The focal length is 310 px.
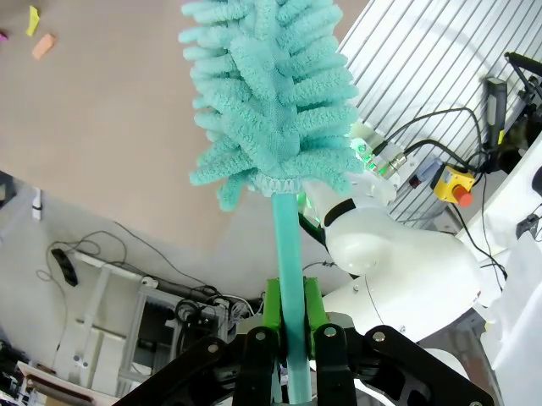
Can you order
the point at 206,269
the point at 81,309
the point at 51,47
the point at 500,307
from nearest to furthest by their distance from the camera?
the point at 51,47 < the point at 500,307 < the point at 206,269 < the point at 81,309

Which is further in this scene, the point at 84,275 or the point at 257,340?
the point at 84,275

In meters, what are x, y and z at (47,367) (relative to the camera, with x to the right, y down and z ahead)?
(-3.189, 2.248, 3.045)

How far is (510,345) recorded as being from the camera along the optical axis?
612 mm

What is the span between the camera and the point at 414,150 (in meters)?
0.61

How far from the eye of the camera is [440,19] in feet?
1.47

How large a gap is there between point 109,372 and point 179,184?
3.27 metres

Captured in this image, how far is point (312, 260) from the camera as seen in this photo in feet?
5.98

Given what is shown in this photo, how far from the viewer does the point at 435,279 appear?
0.30 meters

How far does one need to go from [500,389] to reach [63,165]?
4.395 feet

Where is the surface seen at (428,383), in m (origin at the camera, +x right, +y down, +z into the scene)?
(0.047, 0.053, 0.074)

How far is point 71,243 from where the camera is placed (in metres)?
1.67

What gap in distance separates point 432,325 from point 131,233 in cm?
168.8

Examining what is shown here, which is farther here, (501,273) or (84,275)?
(84,275)

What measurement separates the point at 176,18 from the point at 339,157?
1.106 ft

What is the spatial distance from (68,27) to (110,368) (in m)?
3.35

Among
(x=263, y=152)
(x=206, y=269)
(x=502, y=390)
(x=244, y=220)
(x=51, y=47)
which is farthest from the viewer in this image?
(x=206, y=269)

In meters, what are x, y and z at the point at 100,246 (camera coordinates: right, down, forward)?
(-1.082, 0.241, 1.705)

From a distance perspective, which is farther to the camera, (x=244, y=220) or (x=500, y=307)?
(x=244, y=220)

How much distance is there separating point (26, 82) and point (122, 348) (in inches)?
110.28

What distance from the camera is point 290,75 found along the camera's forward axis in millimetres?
101

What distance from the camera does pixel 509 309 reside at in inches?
22.26

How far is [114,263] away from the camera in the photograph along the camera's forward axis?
1792mm
